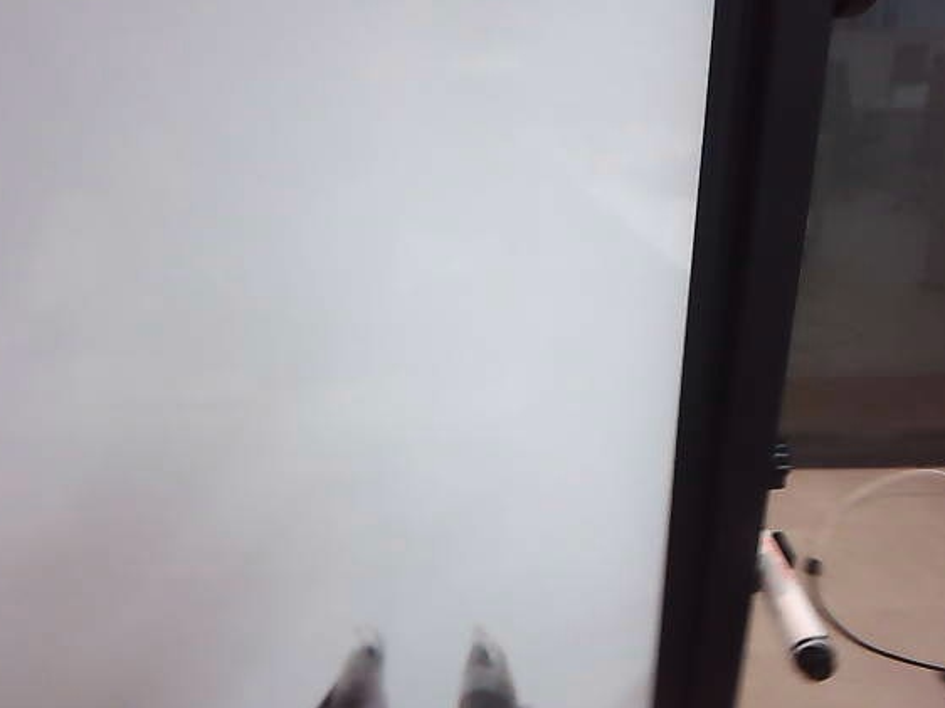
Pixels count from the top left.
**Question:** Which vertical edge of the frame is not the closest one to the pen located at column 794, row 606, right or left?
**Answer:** Left

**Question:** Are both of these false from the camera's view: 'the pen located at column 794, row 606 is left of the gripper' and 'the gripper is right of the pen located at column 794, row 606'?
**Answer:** Yes

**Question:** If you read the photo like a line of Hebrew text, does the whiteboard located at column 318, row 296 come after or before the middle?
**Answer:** After

